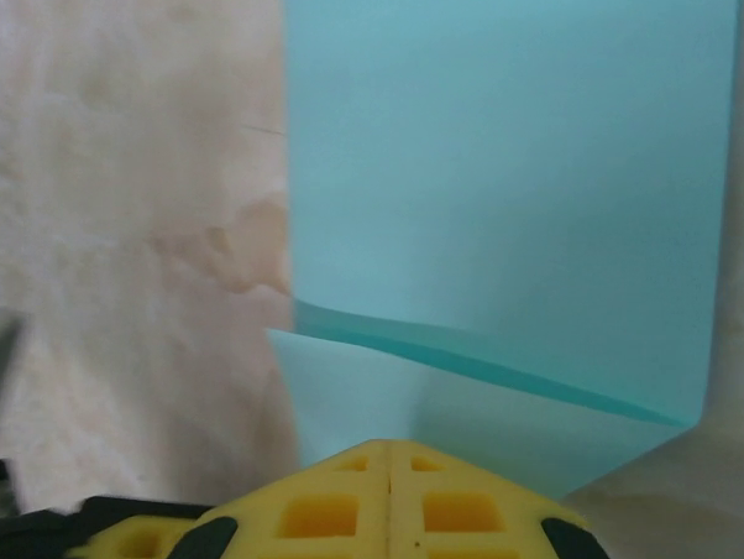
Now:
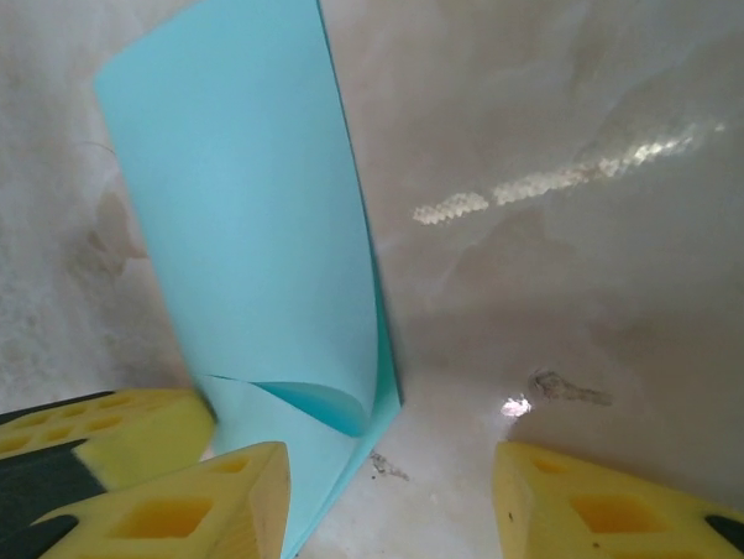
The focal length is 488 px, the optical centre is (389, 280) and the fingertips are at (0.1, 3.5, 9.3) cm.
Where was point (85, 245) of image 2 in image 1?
[199, 236]
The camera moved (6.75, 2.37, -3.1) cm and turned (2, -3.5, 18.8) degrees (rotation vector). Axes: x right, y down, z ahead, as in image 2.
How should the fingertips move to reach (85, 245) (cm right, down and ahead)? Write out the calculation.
Same point in image 1: (199, 236)
Lens distortion: small
Corrected for the turn = (199, 236) rotated by (-2, 3.5, -18.8) degrees = (231, 311)
Shift in x = 231 − 85 = 146 px
Pixels from centre = 231 − 389 = -158 px
Depth = (focal length × move right − pixels from centre × move ahead) / shift = (488 × 6.75 − (-158) × (-3.1)) / 146 = (3294 − 489.8) / 146 = 2804.2 / 146 = 19.2 cm
Right of the camera = (x − centre x) × depth / focal length = (85 − 389) × 19.2 / 488 = -12.0 cm
Down from the camera = (y − centre y) × depth / focal length = (245 − 280) × 19.2 / 488 = -1.4 cm
From the fingertips = (right, down, depth) − fingertips = (-12.0, -1.4, 19.2) − (0.1, 3.5, 9.3) = (-12.1, -4.9, 9.9) cm
If I closed now, would that point be between the fingertips? no
